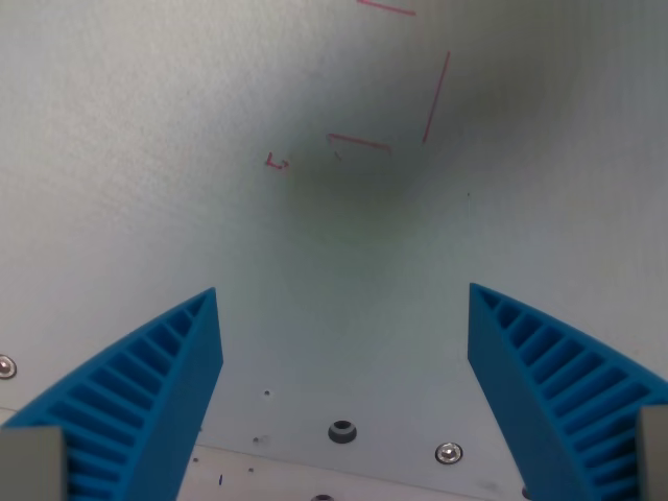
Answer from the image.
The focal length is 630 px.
| the spot at pixel (53, 80) → the plain white tabletop at (157, 157) length | 61mm |
| the spot at pixel (600, 264) distance to camera | 356mm |
| distance from camera to the spot at pixel (78, 343) | 384mm |
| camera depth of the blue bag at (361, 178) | no blue bag in view |
